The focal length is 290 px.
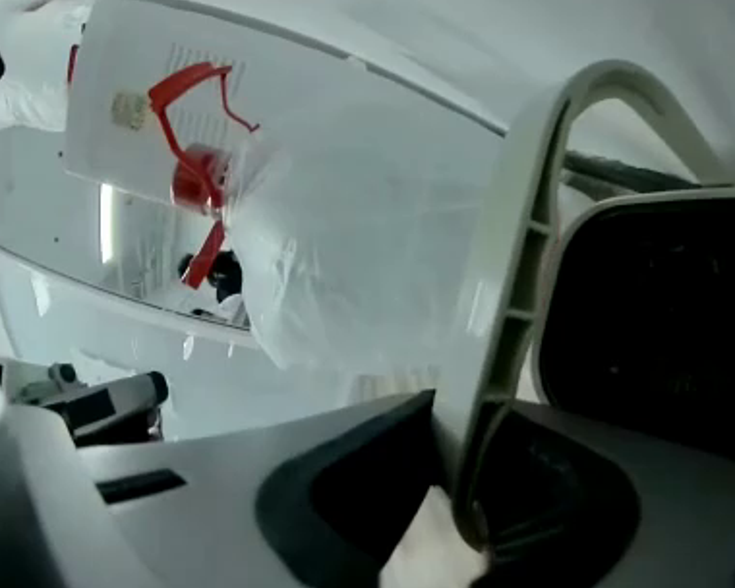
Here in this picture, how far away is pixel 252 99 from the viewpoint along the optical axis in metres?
0.37

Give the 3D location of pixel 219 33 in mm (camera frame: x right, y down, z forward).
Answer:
(-231, -338, 310)

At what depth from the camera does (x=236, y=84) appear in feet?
1.16

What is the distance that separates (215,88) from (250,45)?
76mm

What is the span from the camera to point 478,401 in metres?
0.07

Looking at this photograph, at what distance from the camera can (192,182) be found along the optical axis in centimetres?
24.8

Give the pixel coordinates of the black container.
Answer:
(730, 356)

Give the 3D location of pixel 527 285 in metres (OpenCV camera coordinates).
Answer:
(0.042, -0.001, 0.070)

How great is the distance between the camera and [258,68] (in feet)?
1.12

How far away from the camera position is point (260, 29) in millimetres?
311

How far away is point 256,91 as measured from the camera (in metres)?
0.36

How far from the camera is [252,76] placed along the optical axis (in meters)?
0.35
